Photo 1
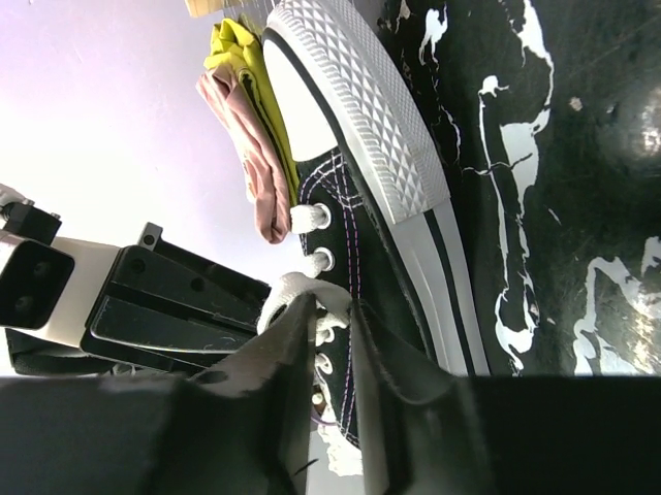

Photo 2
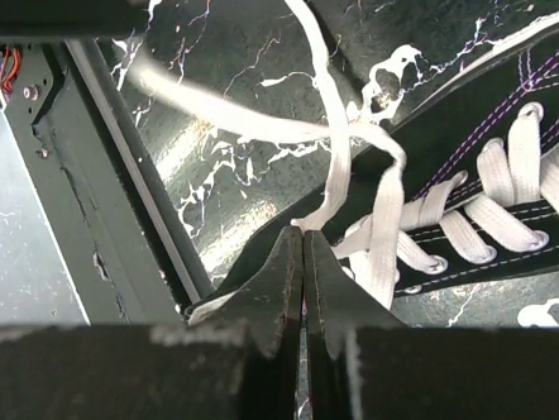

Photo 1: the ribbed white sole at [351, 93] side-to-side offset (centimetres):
right by 0.7
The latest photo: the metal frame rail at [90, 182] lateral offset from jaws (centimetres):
left by 18.0
